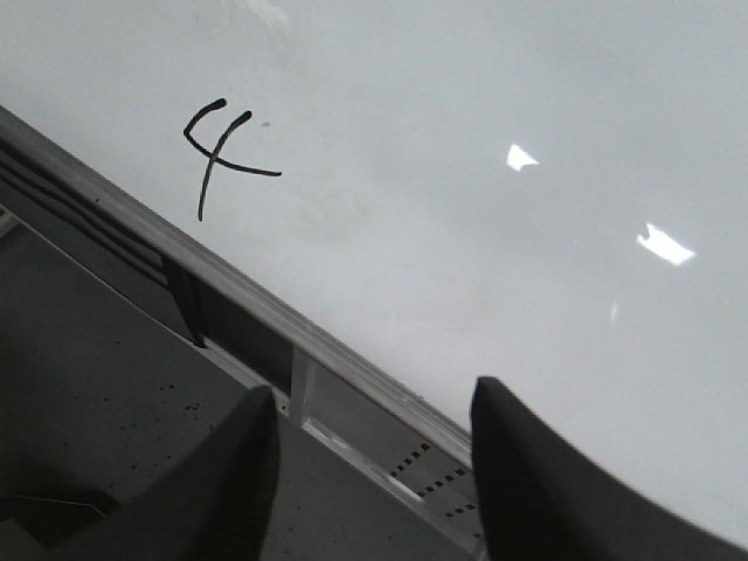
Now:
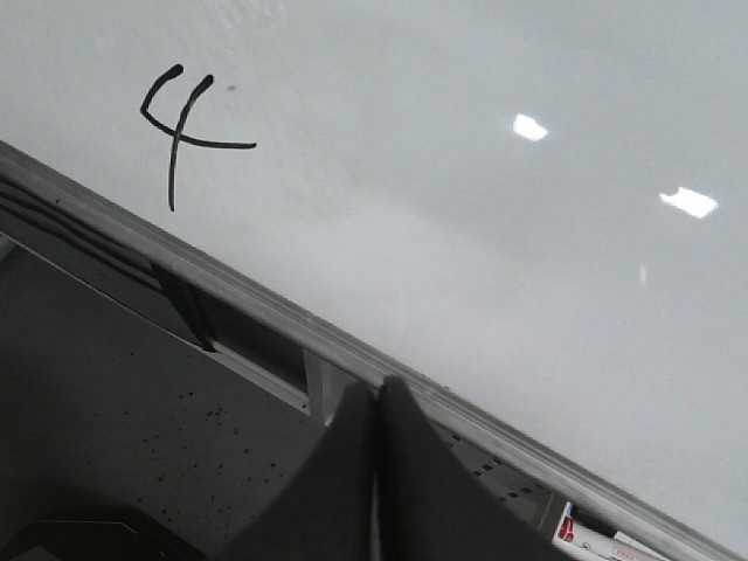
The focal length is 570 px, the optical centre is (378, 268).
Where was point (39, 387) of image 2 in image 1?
[23, 365]
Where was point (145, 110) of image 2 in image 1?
[188, 133]
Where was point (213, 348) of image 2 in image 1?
[204, 344]
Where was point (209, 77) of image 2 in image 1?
[248, 113]
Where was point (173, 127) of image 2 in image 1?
[210, 150]
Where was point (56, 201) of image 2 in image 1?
[96, 200]
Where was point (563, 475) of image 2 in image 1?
hidden
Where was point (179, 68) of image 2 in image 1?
[222, 102]
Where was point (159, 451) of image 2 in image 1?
[134, 439]
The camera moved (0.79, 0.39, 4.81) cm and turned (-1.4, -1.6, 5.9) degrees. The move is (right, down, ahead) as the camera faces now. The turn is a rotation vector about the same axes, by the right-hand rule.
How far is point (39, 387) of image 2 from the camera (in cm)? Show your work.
In image 1: (23, 365)
Lens distortion: small
With the camera's turn undone = (23, 365) rotated by (1.4, 1.6, -5.9) degrees = (57, 384)
Disparity in x = 57 − 39 = 18 px
Pixels from centre = 57 − 378 = -321 px
Depth = (focal length × move right − pixels from centre × move ahead) / disparity = (570 × 0.79 − (-321) × 4.81) / 18 = (450.3 − (-1544.01)) / 18 = 1994.31 / 18 = 110.8 cm
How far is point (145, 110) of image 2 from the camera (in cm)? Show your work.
In image 1: (188, 133)
Lens distortion: small
With the camera's turn undone = (188, 133) rotated by (1.4, 1.6, -5.9) degrees = (191, 139)
Disparity in x = 191 − 145 = 46 px
Pixels from centre = 191 − 378 = -187 px
Depth = (focal length × move right − pixels from centre × move ahead) / disparity = (570 × 0.79 − (-187) × 4.81) / 46 = (450.3 − (-899.47)) / 46 = 1349.77 / 46 = 29.3 cm
